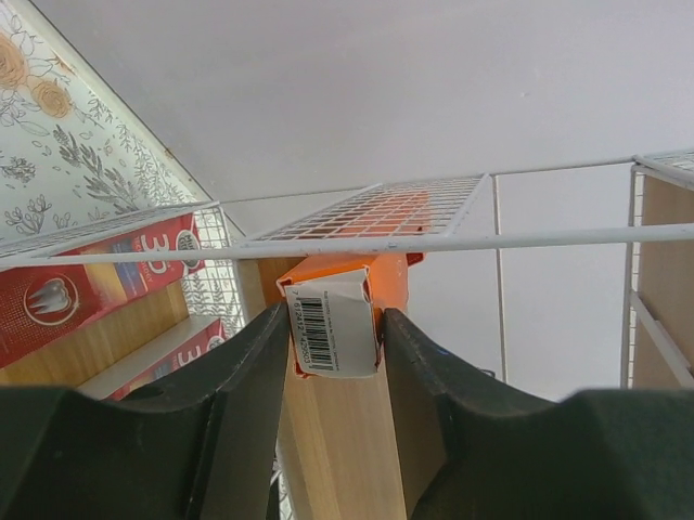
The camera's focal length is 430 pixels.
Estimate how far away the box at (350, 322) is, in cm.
14.3
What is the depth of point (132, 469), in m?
0.046
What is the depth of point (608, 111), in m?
0.331
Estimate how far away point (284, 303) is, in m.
0.141
